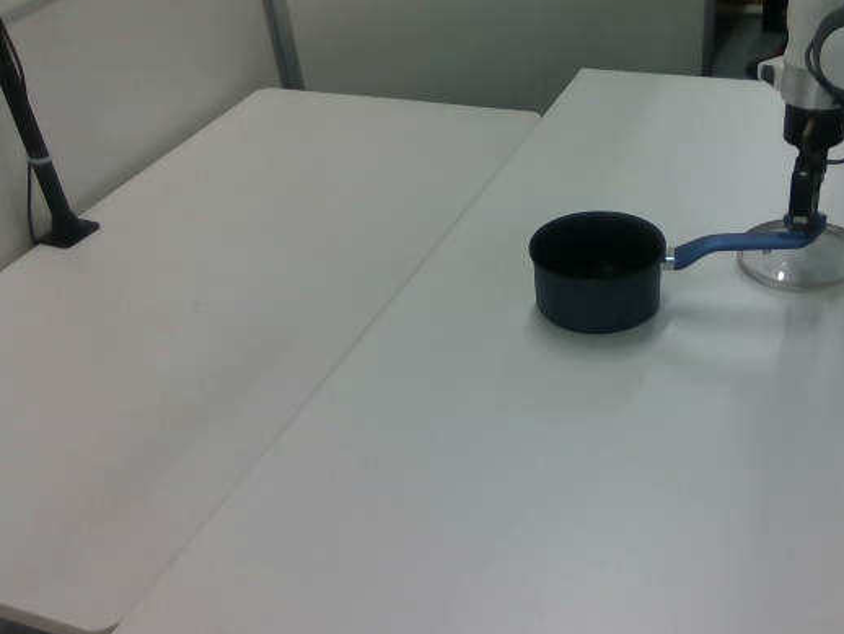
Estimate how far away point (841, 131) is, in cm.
120.0
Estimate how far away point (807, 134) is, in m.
1.196
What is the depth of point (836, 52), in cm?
101.9
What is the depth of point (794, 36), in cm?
114.2
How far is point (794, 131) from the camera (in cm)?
120.5
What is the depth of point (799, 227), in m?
1.260
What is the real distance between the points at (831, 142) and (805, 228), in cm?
11.5
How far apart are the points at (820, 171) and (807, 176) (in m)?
0.046
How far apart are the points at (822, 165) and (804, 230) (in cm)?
8.4
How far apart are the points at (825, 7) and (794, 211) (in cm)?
24.6
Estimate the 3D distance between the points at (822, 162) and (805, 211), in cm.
6.5
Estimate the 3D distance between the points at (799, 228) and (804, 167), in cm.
8.5
